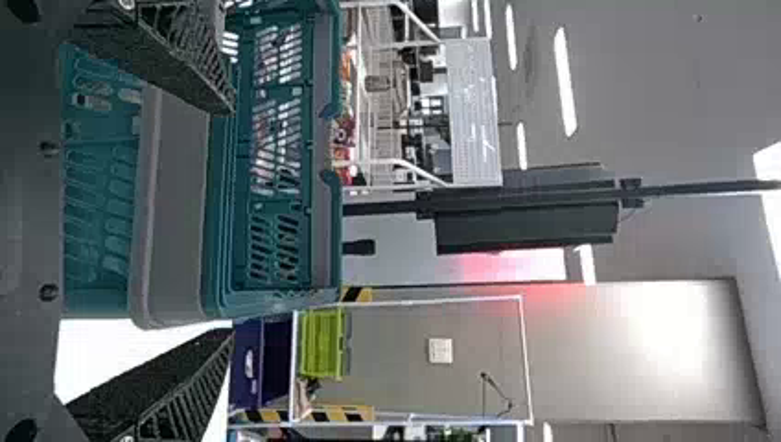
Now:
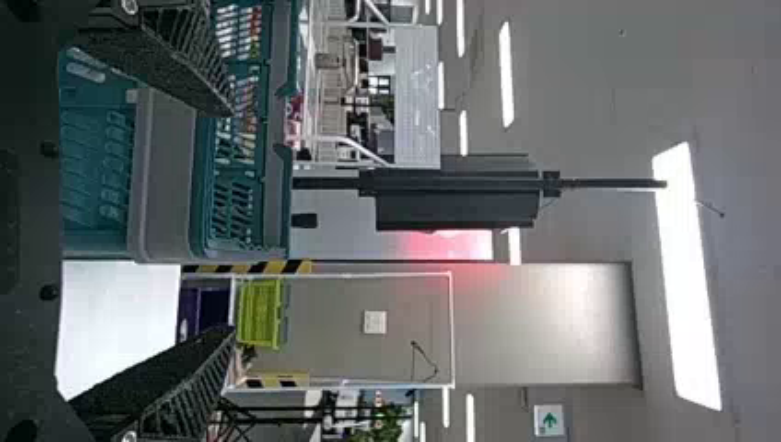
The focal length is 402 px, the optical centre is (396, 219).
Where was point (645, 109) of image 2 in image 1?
[737, 101]
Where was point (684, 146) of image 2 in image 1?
out of view
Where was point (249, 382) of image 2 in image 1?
[314, 414]
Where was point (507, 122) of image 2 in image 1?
[569, 131]
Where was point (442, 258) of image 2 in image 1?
[509, 280]
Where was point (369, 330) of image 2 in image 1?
[434, 360]
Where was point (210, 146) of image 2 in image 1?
[226, 176]
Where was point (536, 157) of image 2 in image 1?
[608, 165]
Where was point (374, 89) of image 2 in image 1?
[427, 110]
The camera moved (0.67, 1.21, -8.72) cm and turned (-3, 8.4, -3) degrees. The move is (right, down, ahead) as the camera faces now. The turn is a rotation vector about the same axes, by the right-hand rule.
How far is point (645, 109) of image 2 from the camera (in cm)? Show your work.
In image 1: (737, 101)
Lens distortion: small
With the camera's turn undone = (737, 101) rotated by (3, -8.4, 3) degrees = (656, 106)
Shift in x = 656 - 645 = 11 px
Pixels from centre = 656 - 396 = 260 px
Depth = (focal length * move right - pixels from centre * move ahead) / shift = (402 * 0.67 - 260 * (-8.72)) / 11 = (269.34 - (-2267.2)) / 11 = 2536.54 / 11 = 230.6 cm
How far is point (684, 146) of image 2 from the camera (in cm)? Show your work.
In image 1: out of view, so can't triangulate
Estimated depth ~ 197.8 cm
